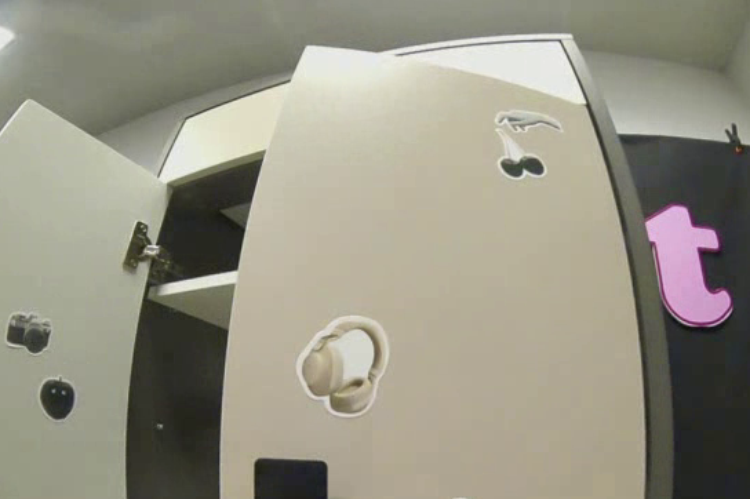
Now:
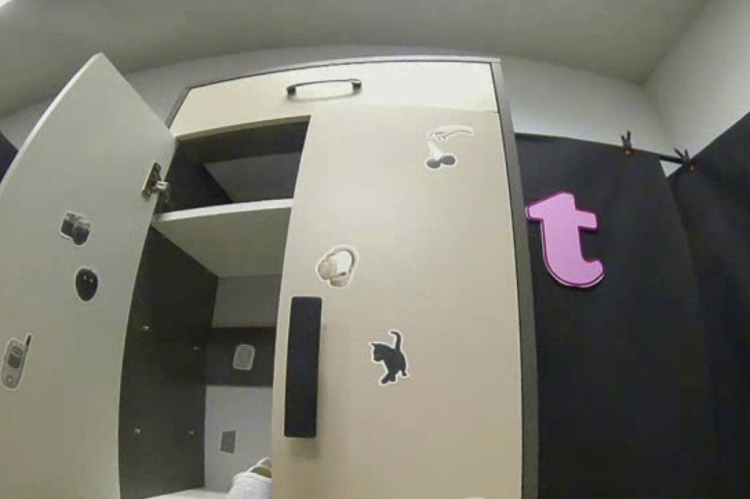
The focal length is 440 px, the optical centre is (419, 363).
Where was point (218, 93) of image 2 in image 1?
[215, 120]
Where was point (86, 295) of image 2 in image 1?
[59, 412]
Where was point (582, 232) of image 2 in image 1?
[702, 255]
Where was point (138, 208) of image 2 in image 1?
[121, 286]
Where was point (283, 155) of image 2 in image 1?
hidden
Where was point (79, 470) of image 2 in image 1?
out of view
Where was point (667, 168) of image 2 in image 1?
out of view
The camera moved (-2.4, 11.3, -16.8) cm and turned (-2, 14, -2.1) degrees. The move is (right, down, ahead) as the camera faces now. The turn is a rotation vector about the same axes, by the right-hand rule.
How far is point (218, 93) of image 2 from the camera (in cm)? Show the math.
In image 1: (215, 120)
Lens distortion: too large to triangulate
Depth ≈ 52.4 cm
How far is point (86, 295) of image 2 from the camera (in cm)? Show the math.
In image 1: (59, 412)
Lens distortion: too large to triangulate
Depth ≈ 38.4 cm
